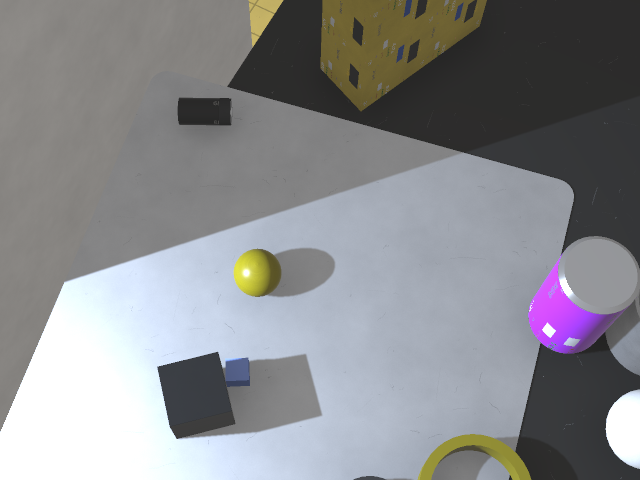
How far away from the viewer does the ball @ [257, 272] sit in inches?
34.9

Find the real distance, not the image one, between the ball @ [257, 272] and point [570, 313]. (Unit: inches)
10.5

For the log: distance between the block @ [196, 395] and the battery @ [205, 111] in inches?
11.1

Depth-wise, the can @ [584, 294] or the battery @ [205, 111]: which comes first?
can

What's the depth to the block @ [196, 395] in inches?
32.9

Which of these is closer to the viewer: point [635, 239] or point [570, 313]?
point [570, 313]

